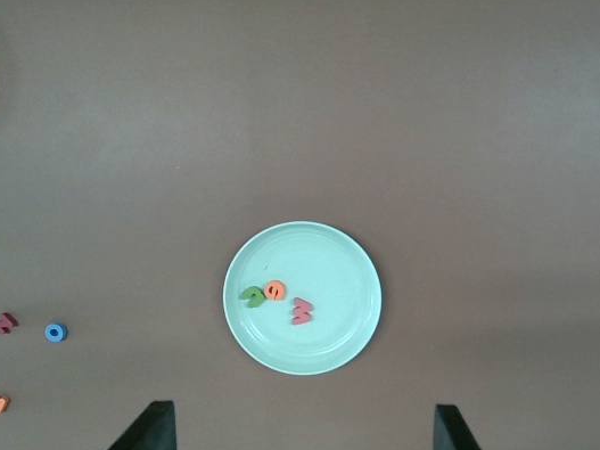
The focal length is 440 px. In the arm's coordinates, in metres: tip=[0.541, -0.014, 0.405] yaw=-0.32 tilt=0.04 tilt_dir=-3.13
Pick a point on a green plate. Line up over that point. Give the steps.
Green plate: at (336, 252)
Spot straight below the gripper: (337, 259)
Error right in the image ≈ -0.001 m
Error up in the image ≈ 0.010 m
Image right, in the arm's axes = (cos(yaw), sin(yaw)) = (cos(-0.32), sin(-0.32)) = (0.949, -0.315)
Image up, in the arm's axes = (-sin(yaw), cos(yaw)) = (0.315, 0.949)
Move = error right · image right + error up · image up = -0.001 · (0.949, -0.315) + 0.010 · (0.315, 0.949) = (0.002, 0.010) m
Goal = tip + move = (0.541, -0.014) + (0.002, 0.010) = (0.543, -0.004) m
Length of the move = √(0.002² + 0.010²) = 0.010 m
Lined up to begin with (within 0.02 m)? 0.010 < 0.02, so yes
